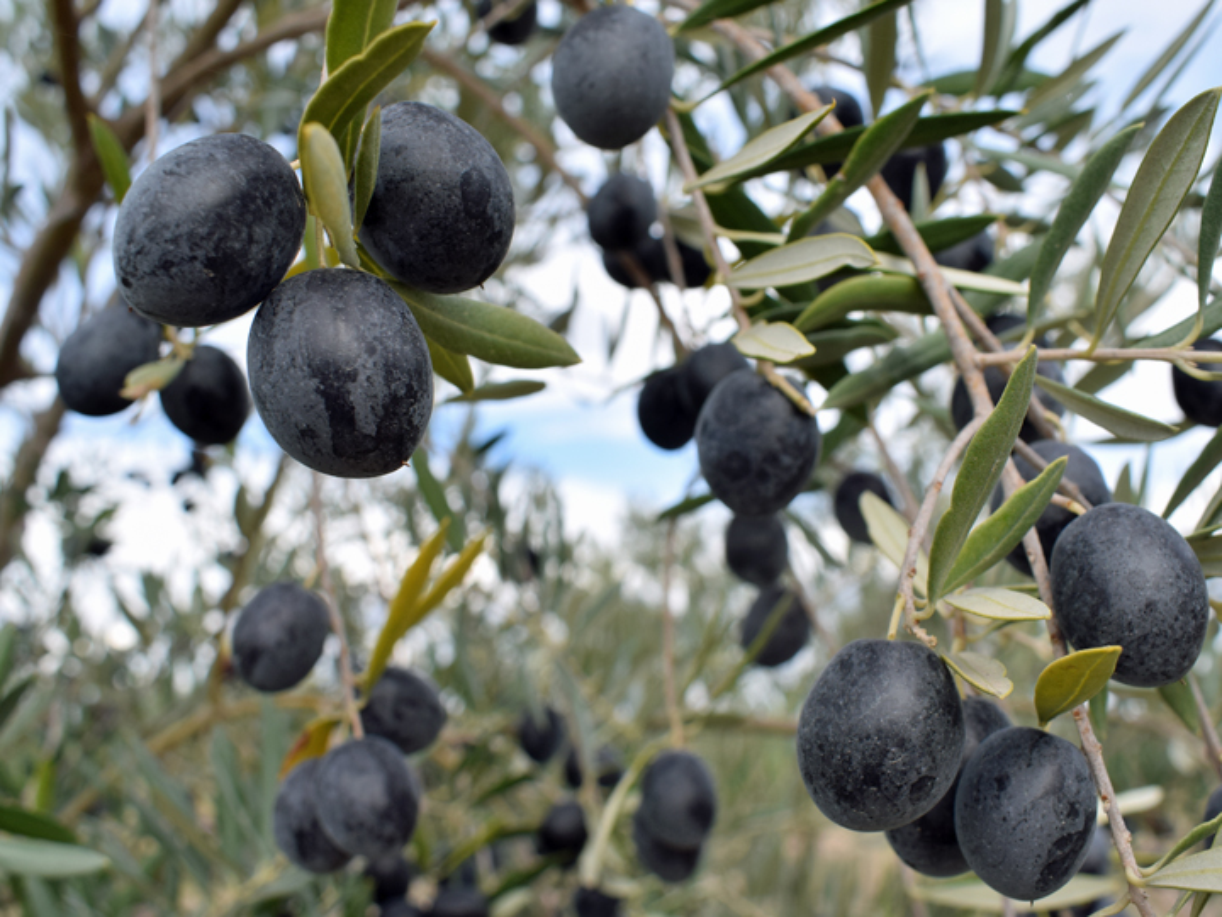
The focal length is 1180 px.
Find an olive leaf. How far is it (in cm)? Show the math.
Position in the image: (1153, 201)
Endpoints: (1095, 340), (1214, 89)
Size in pixels = sqrt((1214 - 1095)^2 + (340 - 89)^2) = 278 px
True size: about 3.8 cm
Depth = focal length * true size / size in pixels = 1180 * 3.8 / 278 = 16.1 cm
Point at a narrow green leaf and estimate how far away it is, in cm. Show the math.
Position in the image: (915, 140)
Endpoints: (739, 177), (1017, 112)
Size in pixels = sqrt((1017 - 739)^2 + (177 - 112)^2) = 285 px
True size: about 4.7 cm
Depth = focal length * true size / size in pixels = 1180 * 4.7 / 285 = 19.5 cm
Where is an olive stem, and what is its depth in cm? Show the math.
Position in the image: (335, 605)
Endpoints: (311, 472), (358, 737)
Size in pixels = sqrt((358 - 311)^2 + (737 - 472)^2) = 269 px
True size: about 5.2 cm
Depth = focal length * true size / size in pixels = 1180 * 5.2 / 269 = 22.8 cm
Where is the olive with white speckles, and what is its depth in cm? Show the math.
Position in the image: (340, 372)
Endpoints: (301, 274), (381, 472)
Size in pixels = sqrt((381 - 301)^2 + (472 - 274)^2) = 214 px
True size: about 2.4 cm
Depth = focal length * true size / size in pixels = 1180 * 2.4 / 214 = 13.2 cm
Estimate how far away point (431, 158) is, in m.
0.141
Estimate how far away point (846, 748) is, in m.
0.146
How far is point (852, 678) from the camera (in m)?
0.148
